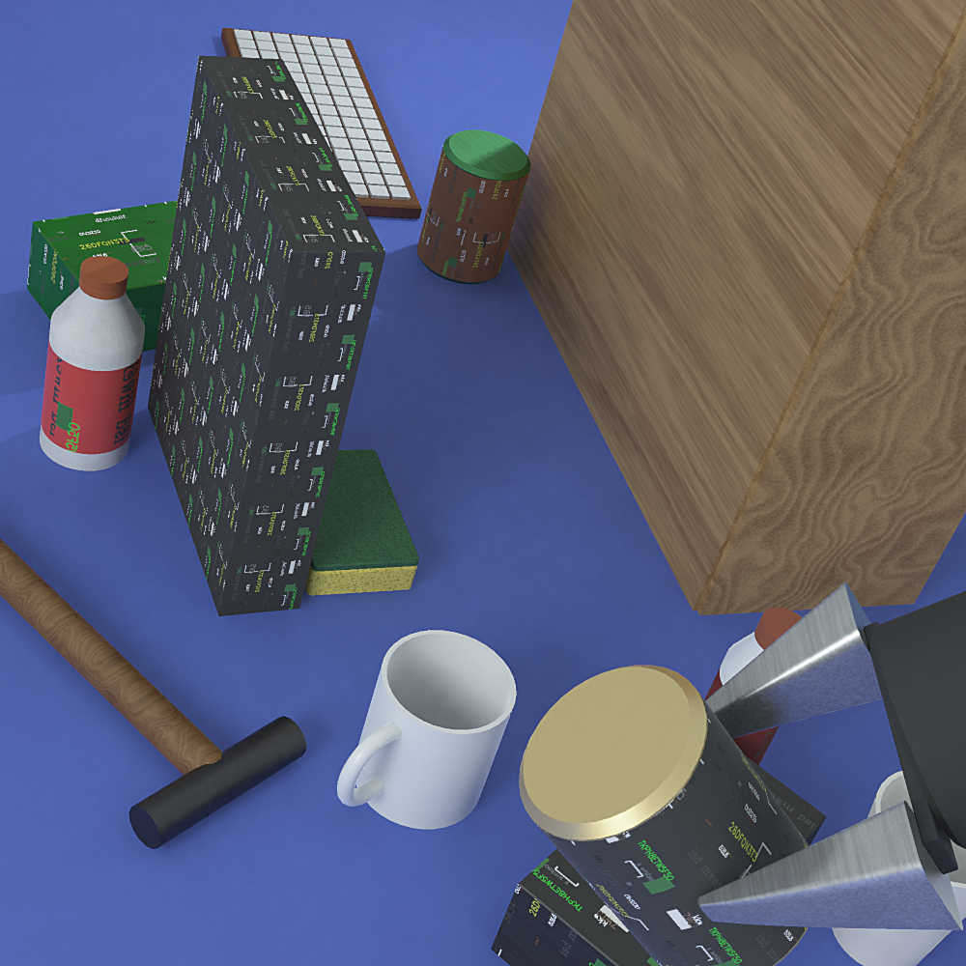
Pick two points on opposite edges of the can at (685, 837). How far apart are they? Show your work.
Physical size ≈ 12.6 cm
Edge pixels: (563, 695), (785, 954)
Size in pixels = √((785 − 563)² + (954 − 695)²) = 341 px
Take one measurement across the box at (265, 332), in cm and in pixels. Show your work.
Physical size ≈ 32.9 cm
Edge pixels: (224, 615), (300, 93)
Size in pixels = √((300 − 224)² + (615 − 93)²) = 528 px
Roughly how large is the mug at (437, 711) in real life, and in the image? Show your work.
Physical size ≈ 11.5 cm
Edge pixels: (396, 822), (466, 636)
Size in pixels = √((466 − 396)² + (822 − 636)²) = 199 px
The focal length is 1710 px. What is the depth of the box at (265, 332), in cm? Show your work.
Distance = focal length × physical size ÷ size in pixels = 1710 × 32.9 ÷ 528 = 106.6 cm
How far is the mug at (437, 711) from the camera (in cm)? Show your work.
Distance = focal length × physical size ÷ size in pixels = 1710 × 11.5 ÷ 199 = 98.8 cm
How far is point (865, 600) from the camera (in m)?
1.247
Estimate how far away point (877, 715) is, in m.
1.168
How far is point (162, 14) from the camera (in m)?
1.681
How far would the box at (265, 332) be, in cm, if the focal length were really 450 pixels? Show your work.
Distance = focal length × physical size ÷ size in pixels = 450 × 32.9 ÷ 528 = 28.0 cm
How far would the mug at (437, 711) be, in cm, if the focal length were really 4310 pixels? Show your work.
Distance = focal length × physical size ÷ size in pixels = 4310 × 11.5 ÷ 199 = 249.1 cm
